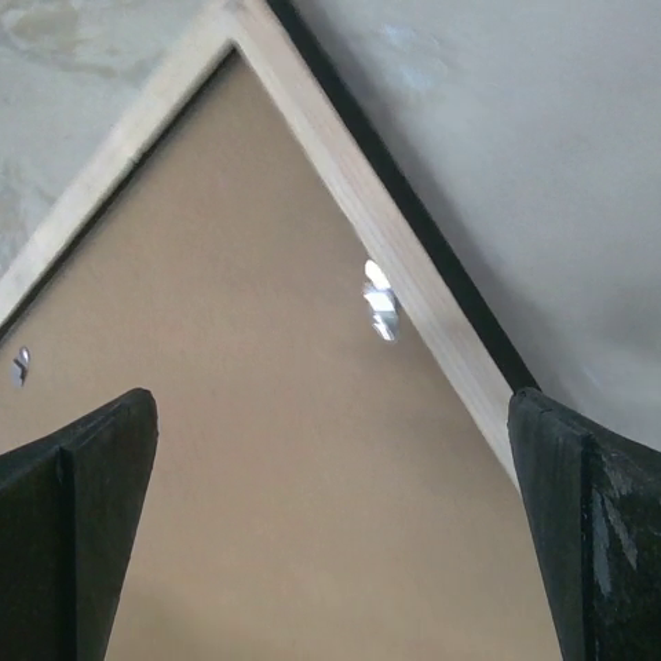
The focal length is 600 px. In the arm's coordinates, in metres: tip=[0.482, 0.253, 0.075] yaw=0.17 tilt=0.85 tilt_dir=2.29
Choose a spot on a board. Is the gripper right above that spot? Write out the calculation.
Board: pixel (227, 317)
Spot straight below the gripper: (416, 359)
Gap right in the image ≈ -0.078 m
Gap up in the image ≈ 0.007 m
Image right, in the arm's axes = (cos(yaw), sin(yaw)) = (cos(0.17), sin(0.17)) = (0.986, 0.169)
Image up, in the arm's axes = (-sin(yaw), cos(yaw)) = (-0.169, 0.986)
Move = gap right × image right + gap up × image up = -0.078 × (0.986, 0.169) + 0.007 × (-0.169, 0.986) = (-0.078, -0.006) m
New position = tip + move = (0.482, 0.253) + (-0.078, -0.006) = (0.404, 0.247) m
Length of the move = √((-0.078)² + (-0.006)²) = 0.078 m
Lined up (within 0.02 m)? 0.078 ≥ 0.02, so no
